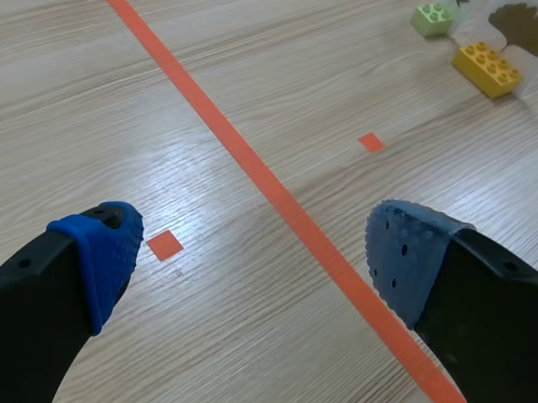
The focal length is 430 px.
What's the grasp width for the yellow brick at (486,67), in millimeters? 43 millimeters
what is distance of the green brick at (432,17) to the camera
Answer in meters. 0.454 meters
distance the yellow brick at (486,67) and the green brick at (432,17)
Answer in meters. 0.080 meters
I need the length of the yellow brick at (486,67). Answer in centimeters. 6.7 centimeters
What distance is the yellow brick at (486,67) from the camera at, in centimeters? 42.4 centimeters
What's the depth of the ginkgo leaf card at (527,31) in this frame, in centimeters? 39.6 centimeters
